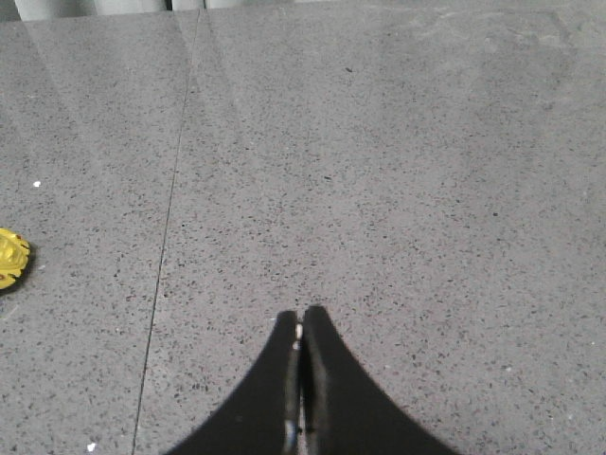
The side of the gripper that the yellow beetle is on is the left.
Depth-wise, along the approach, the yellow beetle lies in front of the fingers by 17.5 cm.
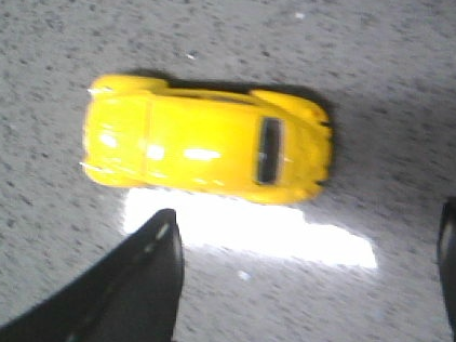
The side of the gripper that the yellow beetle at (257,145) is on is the left.
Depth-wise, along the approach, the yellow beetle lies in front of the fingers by 9.1 cm.
